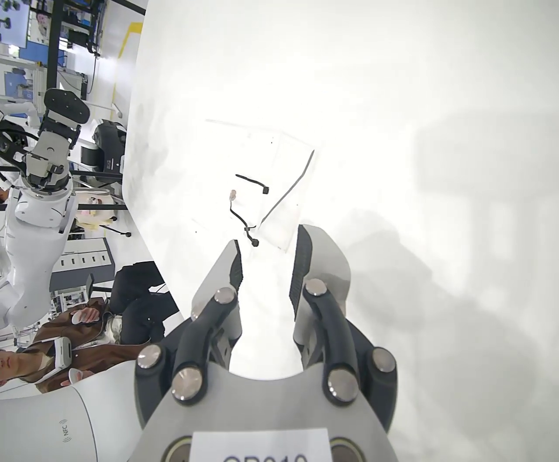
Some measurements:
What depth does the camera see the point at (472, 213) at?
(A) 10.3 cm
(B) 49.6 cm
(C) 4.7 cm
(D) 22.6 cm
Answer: (A) 10.3 cm
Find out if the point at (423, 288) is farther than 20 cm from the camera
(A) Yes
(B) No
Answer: (B) No
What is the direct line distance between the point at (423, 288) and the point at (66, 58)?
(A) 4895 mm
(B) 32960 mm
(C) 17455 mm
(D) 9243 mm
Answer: (A) 4895 mm
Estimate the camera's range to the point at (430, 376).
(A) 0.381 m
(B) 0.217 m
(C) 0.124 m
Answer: (C) 0.124 m
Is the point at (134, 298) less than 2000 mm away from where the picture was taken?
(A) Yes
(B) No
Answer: (A) Yes
